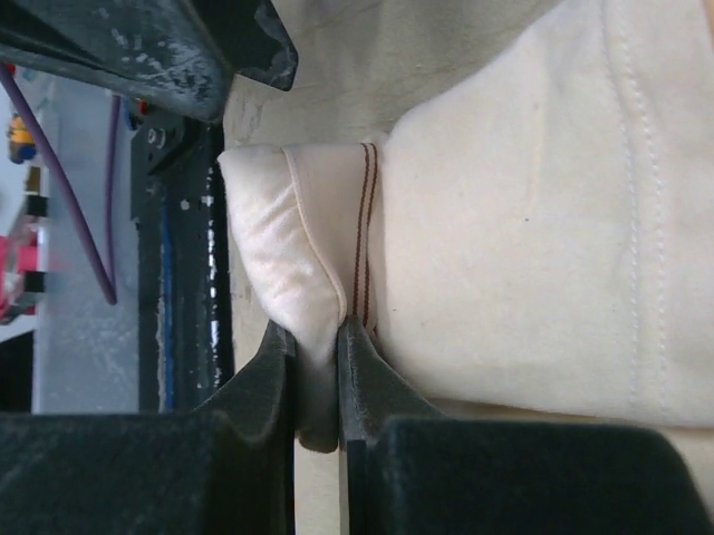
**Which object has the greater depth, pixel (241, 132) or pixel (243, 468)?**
pixel (241, 132)

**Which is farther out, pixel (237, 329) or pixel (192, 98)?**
pixel (237, 329)

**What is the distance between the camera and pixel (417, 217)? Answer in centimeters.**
13.4

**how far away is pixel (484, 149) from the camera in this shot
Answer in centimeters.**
12.1

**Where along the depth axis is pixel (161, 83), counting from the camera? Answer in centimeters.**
10.6

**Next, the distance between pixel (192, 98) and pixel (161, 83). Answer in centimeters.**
0.7

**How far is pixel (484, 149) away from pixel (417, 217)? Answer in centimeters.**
2.5

